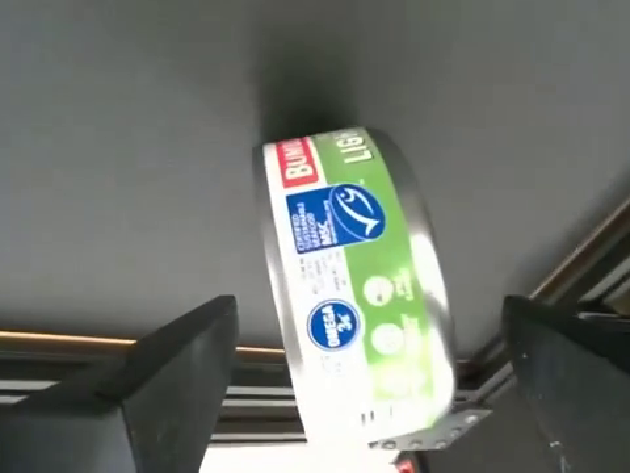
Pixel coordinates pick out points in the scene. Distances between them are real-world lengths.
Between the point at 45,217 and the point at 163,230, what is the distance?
4.0 centimetres

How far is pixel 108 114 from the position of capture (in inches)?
5.01

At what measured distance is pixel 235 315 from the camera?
0.107 meters

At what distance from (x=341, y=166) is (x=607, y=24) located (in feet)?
0.319

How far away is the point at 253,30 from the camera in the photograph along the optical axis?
0.380 ft

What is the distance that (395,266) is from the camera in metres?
0.101

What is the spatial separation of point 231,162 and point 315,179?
0.154ft

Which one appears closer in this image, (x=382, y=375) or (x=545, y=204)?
(x=382, y=375)

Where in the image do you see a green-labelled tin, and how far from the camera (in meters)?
(358,284), 0.100 meters

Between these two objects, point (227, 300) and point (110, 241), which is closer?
point (227, 300)

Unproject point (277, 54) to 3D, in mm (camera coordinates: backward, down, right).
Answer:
(-121, -52, -11)

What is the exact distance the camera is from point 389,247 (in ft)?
0.334

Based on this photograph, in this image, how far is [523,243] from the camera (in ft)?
0.651

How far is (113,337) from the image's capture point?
0.207m

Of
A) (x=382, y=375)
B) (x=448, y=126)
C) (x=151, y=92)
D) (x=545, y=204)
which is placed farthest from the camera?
(x=545, y=204)

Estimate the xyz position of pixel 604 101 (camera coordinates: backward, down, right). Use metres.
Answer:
(-0.148, -0.048, 0.104)

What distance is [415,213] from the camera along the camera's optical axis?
105 mm

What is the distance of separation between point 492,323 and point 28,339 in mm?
246
